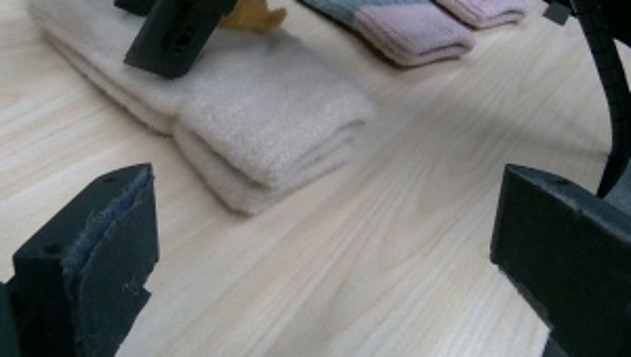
- Camera-to-spot at pixel x=156, y=271 range? Use a full sentence.
- The camera's distance to the spot at pixel x=156, y=271 comes out to 162 millimetres.
- How far is the spot at pixel x=278, y=267 away from the spot at pixel x=156, y=271? Use a full sentence.
- The real-world distance between the spot at pixel x=278, y=267 and the spot at pixel x=156, y=271 is approximately 46 millimetres.
- What's the depth of the spot at pixel x=266, y=32 in this frame? Use a full sentence.
- The spot at pixel x=266, y=32 has a depth from the camera of 230 millimetres.
- Pick the nearer of the spot at pixel x=562, y=87 and the spot at pixel x=518, y=278. Use a full sentence.
- Comparing how far the spot at pixel x=562, y=87 and the spot at pixel x=518, y=278 are from the camera, the nearer is the spot at pixel x=518, y=278.
- How far into the scene is the spot at pixel x=106, y=171, counting from the camera? Use a full sentence.
- The spot at pixel x=106, y=171 appears at a camera distance of 183 millimetres.
